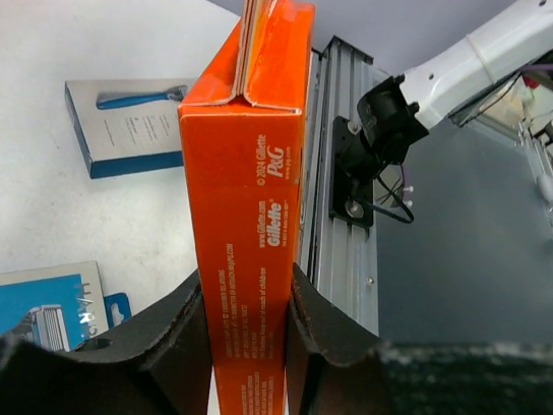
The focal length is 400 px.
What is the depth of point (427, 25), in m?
0.724
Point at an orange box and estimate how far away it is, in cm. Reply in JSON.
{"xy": [242, 113], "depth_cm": 7.5}
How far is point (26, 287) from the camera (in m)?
0.329
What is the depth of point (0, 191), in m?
0.389
